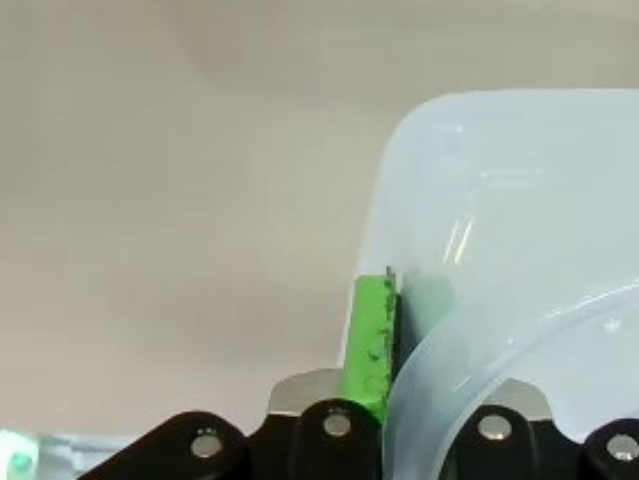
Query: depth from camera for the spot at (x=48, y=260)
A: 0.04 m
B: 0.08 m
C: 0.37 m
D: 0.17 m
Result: C
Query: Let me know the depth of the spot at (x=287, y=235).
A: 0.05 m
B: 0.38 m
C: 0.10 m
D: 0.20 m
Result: B
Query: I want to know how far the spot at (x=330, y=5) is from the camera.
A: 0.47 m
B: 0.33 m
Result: B
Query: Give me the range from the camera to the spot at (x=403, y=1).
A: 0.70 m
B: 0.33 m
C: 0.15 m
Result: B
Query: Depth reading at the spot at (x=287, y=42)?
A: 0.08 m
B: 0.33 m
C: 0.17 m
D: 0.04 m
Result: B
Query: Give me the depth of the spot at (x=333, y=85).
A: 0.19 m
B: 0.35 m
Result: B
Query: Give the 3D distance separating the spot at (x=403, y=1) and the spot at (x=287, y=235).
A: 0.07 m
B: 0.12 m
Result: B
